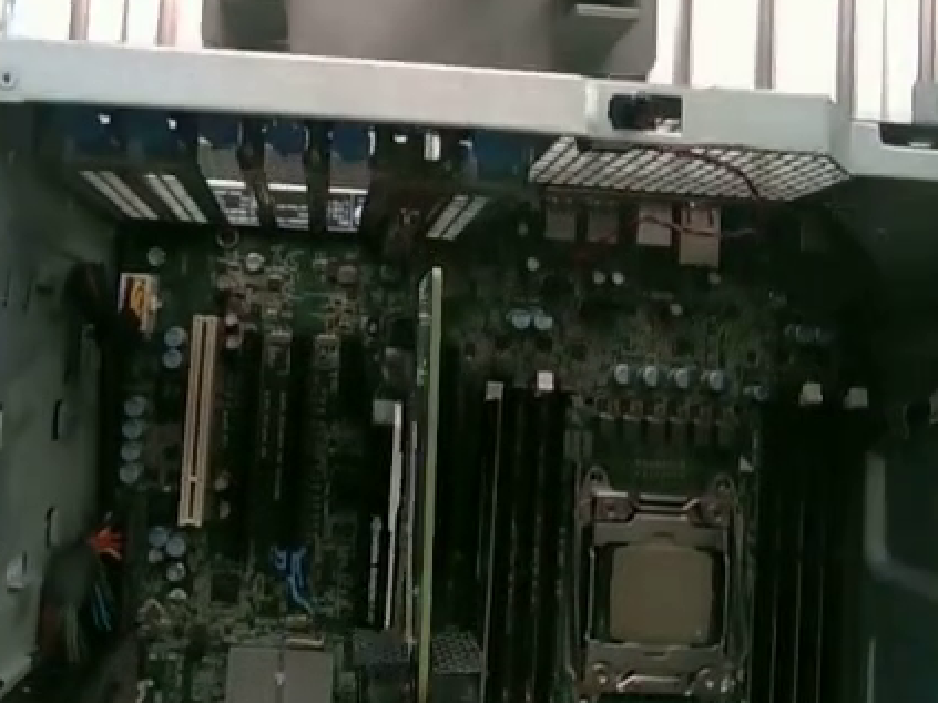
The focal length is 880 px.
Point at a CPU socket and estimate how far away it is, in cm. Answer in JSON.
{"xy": [659, 577], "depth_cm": 36.9}
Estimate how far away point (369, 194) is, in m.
0.298
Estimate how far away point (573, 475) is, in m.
0.376
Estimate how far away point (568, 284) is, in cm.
38.0
